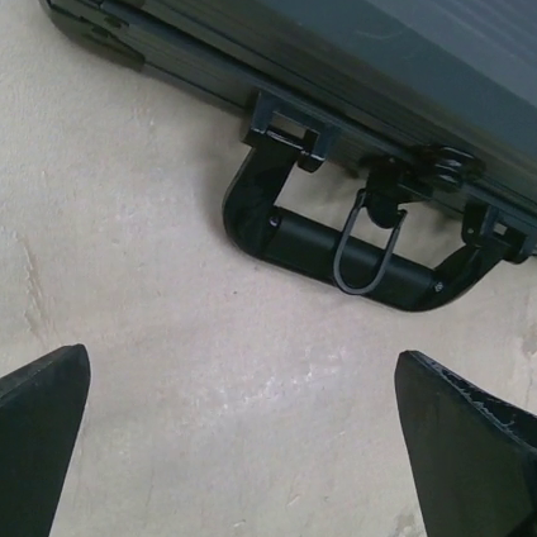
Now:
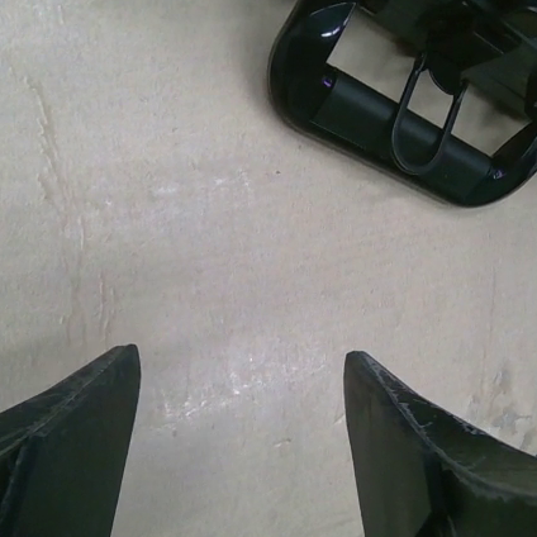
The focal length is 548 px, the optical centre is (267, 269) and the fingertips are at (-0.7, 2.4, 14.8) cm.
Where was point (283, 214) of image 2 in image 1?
[240, 328]
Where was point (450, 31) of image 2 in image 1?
[383, 178]
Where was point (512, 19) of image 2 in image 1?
[429, 180]
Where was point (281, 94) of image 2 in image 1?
[234, 232]
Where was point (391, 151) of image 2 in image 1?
[335, 277]
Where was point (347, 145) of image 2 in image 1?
[296, 269]
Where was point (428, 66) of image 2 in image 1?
[367, 204]
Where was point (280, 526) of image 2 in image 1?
out of view
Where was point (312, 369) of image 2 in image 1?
[266, 459]
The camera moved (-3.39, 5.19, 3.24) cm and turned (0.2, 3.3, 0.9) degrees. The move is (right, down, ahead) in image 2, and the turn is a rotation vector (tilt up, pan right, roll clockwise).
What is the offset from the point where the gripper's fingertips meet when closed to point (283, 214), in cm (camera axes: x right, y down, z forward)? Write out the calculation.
Match in image 1: (240, 328)
Lens distortion: small
Without the rotation = (240, 328) rotated by (-0.2, -3.3, -0.9) degrees = (209, 331)
Shift in y = 331 − 214 = 117 px
Pixels from centre = 331 − 269 = 62 px
Depth = (focal length × move down − pixels from centre × move ahead) / shift = (548 × 5.19 − 62 × 3.24) / 117 = (2844.12 − 200.88) / 117 = 2643.24 / 117 = 22.6 cm
Right of the camera = (x − centre x) × depth / focal length = (283 − 267) × 22.6 / 548 = 0.7 cm
Down from the camera = (y − centre y) × depth / focal length = (214 − 269) × 22.6 / 548 = -2.3 cm
Offset = (right, down, depth) − fingertips = (0.7, -2.3, 22.6) − (-0.7, 2.4, 14.8) = (1.4, -4.7, 7.8) cm
Would closing now pinch that exact spot? no
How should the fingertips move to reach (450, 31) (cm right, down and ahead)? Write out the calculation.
Match in image 1: (383, 178)
Lens distortion: small
Without the rotation = (383, 178) rotated by (-0.2, -3.3, -0.9) degrees = (349, 179)
Shift in y = 179 − 31 = 148 px
Pixels from centre = 179 − 269 = -90 px
Depth = (focal length × move down − pixels from centre × move ahead) / shift = (548 × 5.19 − (-90) × 3.24) / 148 = (2844.12 − (-291.6)) / 148 = 3135.72 / 148 = 21.2 cm
Right of the camera = (x − centre x) × depth / focal length = (450 − 267) × 21.2 / 548 = 7.1 cm
Down from the camera = (y − centre y) × depth / focal length = (31 − 269) × 21.2 / 548 = -9.2 cm
Offset = (right, down, depth) − fingertips = (7.1, -9.2, 21.2) − (-0.7, 2.4, 14.8) = (7.8, -11.6, 6.4) cm
Would closing now pinch that exact spot? no
